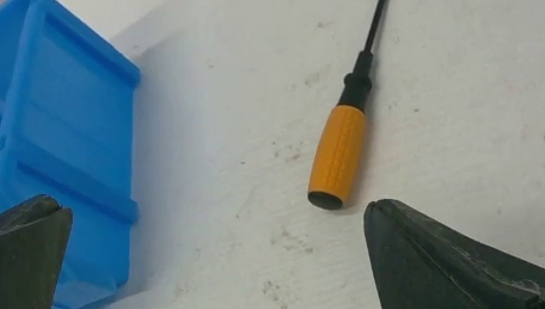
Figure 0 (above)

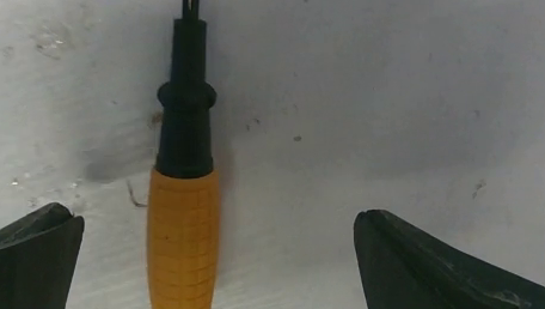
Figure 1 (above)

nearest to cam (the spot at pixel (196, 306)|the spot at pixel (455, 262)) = The spot at pixel (455, 262).
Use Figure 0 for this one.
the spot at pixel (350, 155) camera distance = 27.1 cm.
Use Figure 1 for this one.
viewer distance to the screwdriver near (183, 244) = 14.7 cm.
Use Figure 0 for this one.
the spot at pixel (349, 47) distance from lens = 32.6 cm.
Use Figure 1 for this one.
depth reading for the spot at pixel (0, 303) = 9.2 cm.
